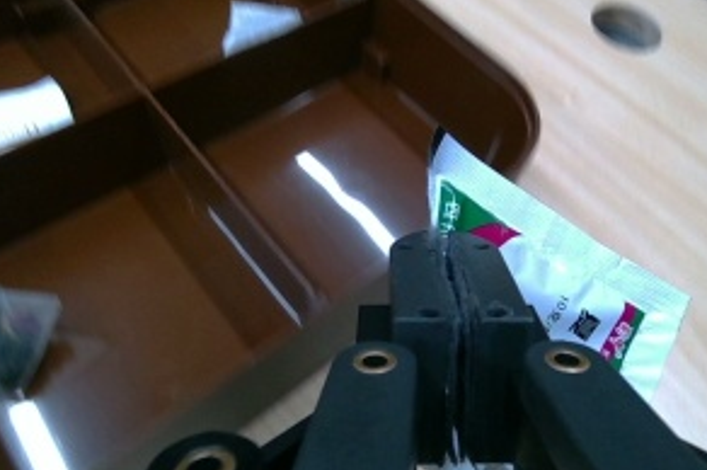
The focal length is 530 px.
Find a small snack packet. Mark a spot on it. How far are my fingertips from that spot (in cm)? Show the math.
Where the fingertips would meet: pixel (437, 277), depth ≈ 11.2 cm
Small snack packet: pixel (606, 304), depth ≈ 11.2 cm
Ahead = object depth - fingertip depth = 11.2 - 11.2 = 0.0 cm
Right of the fingertips ≈ 3.6 cm
Down from the fingertips ≈ 0.6 cm
Total distance = sqrt(ahead^2 + right^2 + down^2) = sqrt(0.0^2 + 3.6^2 + 0.6^2) = 3.6 cm
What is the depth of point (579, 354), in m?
0.071
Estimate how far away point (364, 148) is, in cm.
27.4
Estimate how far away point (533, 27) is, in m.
0.346
